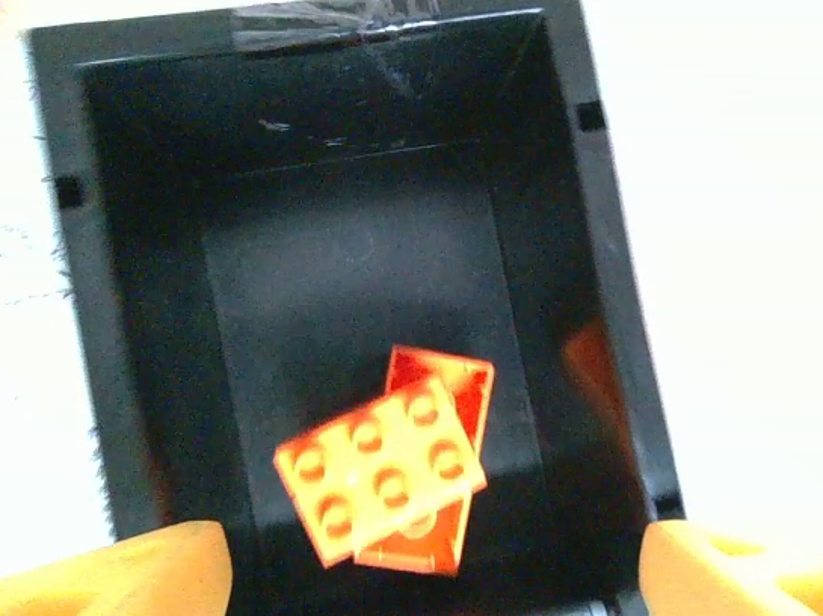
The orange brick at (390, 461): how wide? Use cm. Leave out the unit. 3.3
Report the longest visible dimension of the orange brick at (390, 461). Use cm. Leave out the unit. 4.7
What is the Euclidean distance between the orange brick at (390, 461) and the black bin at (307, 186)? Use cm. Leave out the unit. 9.8
